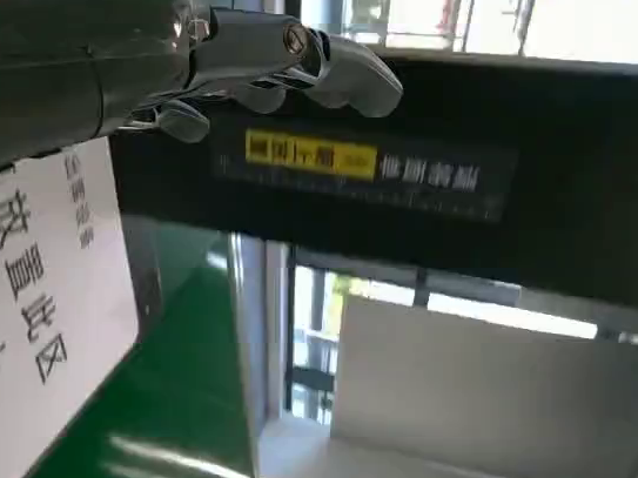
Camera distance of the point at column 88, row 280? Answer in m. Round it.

0.37 m or so.

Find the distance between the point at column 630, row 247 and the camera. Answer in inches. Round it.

12 in.

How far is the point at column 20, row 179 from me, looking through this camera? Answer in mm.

It's about 284 mm away.

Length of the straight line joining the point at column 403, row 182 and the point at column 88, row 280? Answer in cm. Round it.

24 cm or so.

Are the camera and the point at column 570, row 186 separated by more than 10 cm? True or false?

true

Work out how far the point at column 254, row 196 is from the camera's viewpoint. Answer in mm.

Depth: 345 mm.

